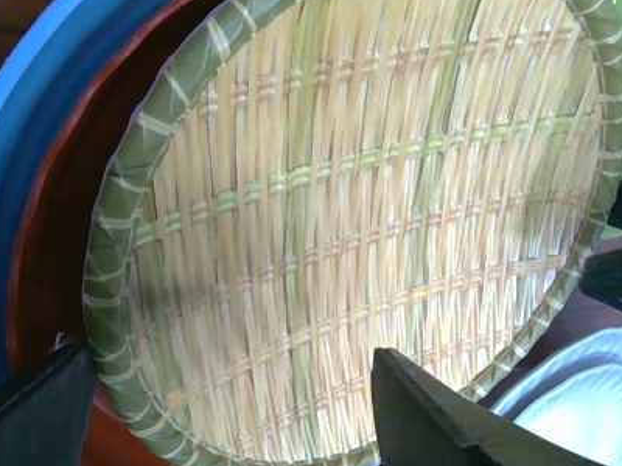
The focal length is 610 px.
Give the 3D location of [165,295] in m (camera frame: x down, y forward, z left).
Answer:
(0.016, 0.146, 0.036)

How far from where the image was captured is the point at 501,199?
0.201m

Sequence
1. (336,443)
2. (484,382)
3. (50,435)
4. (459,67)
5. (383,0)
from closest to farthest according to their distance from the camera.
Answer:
1. (50,435)
2. (383,0)
3. (459,67)
4. (336,443)
5. (484,382)

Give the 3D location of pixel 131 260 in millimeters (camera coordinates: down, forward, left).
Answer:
(6, 135, 41)

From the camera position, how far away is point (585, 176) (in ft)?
0.684

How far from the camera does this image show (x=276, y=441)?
189 mm

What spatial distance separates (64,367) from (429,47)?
0.377 feet

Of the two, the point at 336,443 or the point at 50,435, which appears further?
the point at 336,443

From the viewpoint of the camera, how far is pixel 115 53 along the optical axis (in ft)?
0.378

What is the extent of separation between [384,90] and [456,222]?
0.059 meters

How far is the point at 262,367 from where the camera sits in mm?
177

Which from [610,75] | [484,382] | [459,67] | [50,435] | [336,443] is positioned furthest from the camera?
[484,382]

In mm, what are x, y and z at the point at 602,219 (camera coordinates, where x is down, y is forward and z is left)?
(-4, 219, -102)

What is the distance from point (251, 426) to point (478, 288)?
0.303ft

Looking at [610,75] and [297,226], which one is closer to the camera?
[297,226]

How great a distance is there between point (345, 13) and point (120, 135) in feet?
0.184

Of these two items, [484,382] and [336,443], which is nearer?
[336,443]

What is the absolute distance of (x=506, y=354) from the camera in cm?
23.0

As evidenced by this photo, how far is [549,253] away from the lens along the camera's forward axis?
221mm

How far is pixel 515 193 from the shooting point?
0.202m

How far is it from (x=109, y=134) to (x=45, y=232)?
0.024 m

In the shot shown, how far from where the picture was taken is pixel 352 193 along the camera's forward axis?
0.170 metres

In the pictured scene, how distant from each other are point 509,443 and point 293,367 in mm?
103
